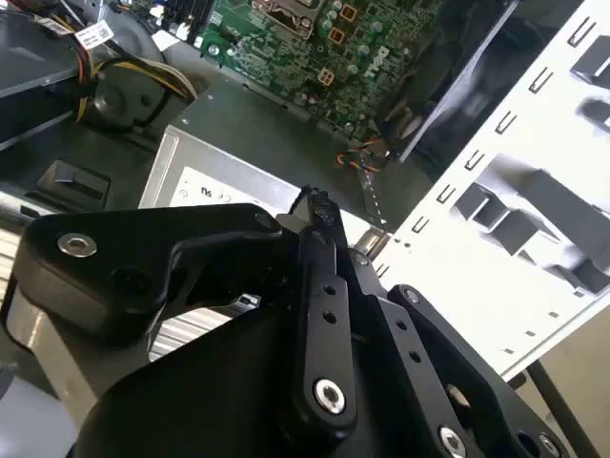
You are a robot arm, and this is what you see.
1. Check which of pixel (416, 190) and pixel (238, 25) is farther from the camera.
Pixel (238, 25) is farther.
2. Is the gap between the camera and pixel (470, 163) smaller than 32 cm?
Yes
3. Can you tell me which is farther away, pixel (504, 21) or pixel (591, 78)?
Pixel (591, 78) is further.
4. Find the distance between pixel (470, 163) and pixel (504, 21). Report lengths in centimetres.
My estimate is 6.6 cm.
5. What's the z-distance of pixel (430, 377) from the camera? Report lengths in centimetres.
Maybe 7.8 cm.
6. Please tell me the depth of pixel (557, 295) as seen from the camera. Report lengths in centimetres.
Its depth is about 46.7 cm.
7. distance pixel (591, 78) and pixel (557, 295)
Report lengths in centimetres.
My estimate is 26.8 cm.
